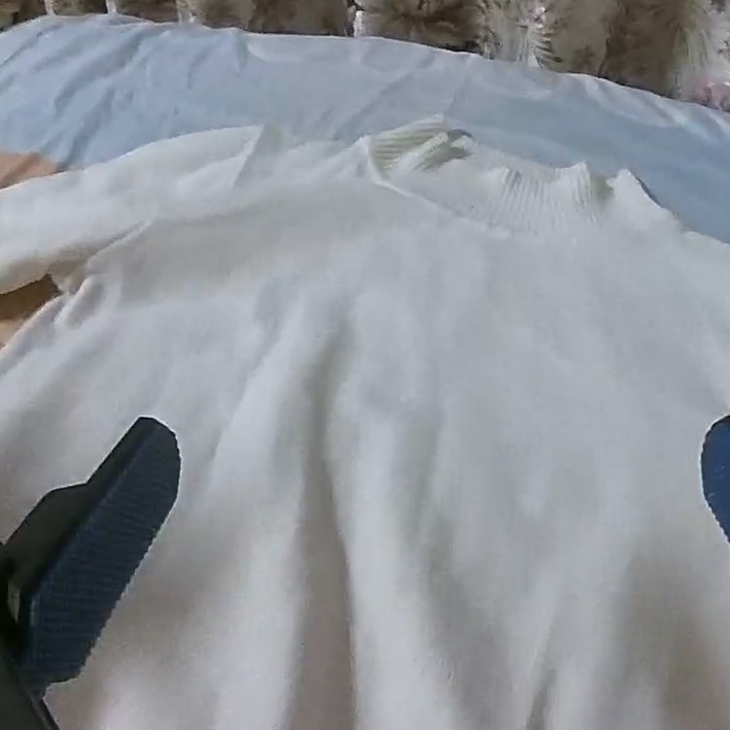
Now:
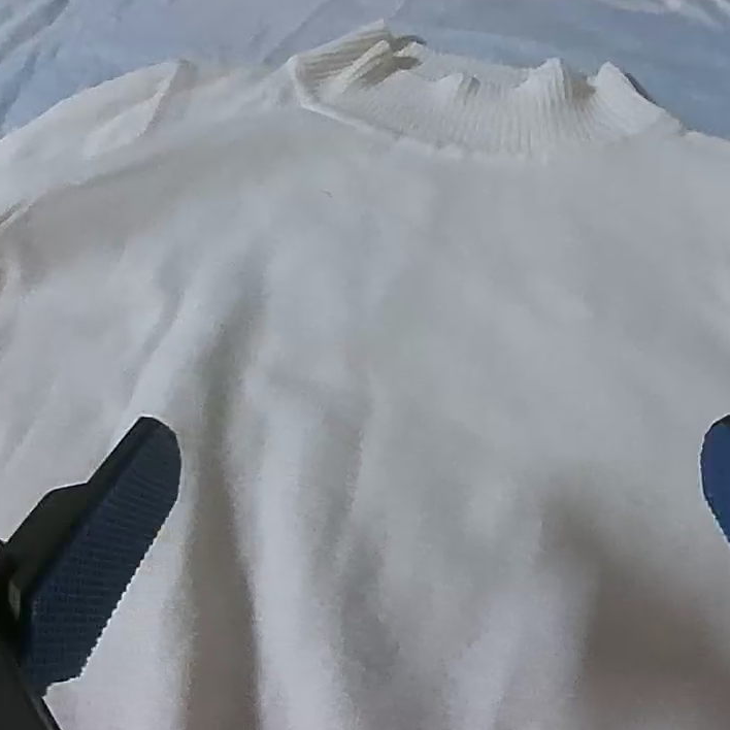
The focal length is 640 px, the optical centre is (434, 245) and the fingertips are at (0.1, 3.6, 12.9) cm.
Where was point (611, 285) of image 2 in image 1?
[626, 342]
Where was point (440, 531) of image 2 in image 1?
[498, 517]
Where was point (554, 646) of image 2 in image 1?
[583, 606]
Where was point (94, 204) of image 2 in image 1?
[199, 240]
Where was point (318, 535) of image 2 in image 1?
[405, 514]
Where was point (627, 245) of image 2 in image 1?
[638, 314]
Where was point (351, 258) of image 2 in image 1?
[423, 307]
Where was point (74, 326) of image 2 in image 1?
[180, 339]
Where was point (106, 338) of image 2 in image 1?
[213, 352]
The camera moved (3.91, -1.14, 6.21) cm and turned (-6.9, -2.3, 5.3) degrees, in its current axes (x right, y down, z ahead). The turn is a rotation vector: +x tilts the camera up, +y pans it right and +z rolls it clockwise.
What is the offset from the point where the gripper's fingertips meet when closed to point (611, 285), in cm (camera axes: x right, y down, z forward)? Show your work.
Same point in image 1: (626, 342)
Lens distortion: too large to triangulate
Depth by eye ≈ 22.1 cm
Right of the camera ≈ 6.3 cm
Down from the camera ≈ 1.4 cm
Offset = (right, down, depth) − fingertips = (6.3, 1.4, 22.1) − (0.1, 3.6, 12.9) = (6.2, -2.2, 9.2) cm
Between the fingers? no
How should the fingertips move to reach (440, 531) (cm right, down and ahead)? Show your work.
Same point in image 1: (498, 517)
Lens distortion: noticeable, but triangulation still works here
With the camera's turn undone = (498, 517) rotated by (6.9, 2.3, -5.3) degrees = (541, 423)
Disparity in y = 423 − 531 = -108 px
Pixels from centre = 423 − 245 = 178 px
Depth = (focal length × move down − pixels from centre × move ahead) / disparity = (640 × (-1.14) − 178 × 6.21) / (-108) = (-729.6 − 1105.38) / (-108) = -1834.98 / (-108) = 17.0 cm
Right of the camera ≈ 0.2 cm
Down from the camera ≈ 8.2 cm
Offset = (right, down, depth) − fingertips = (0.2, 8.2, 17.0) − (0.1, 3.6, 12.9) = (0.1, 4.6, 4.1) cm
Between the fingers? no
